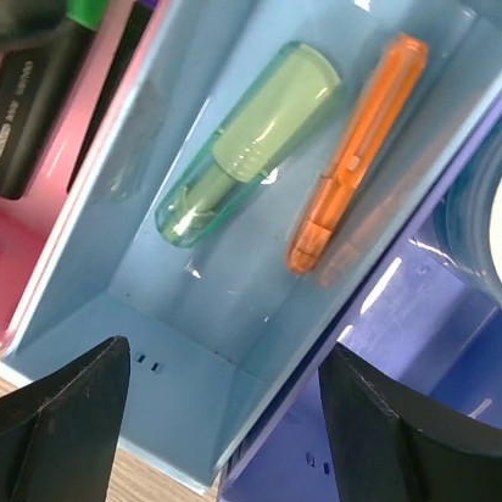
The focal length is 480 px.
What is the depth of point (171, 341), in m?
0.205
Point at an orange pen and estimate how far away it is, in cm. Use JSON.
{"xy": [383, 98], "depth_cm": 15.5}
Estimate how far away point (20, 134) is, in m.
0.195
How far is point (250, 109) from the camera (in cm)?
16.8
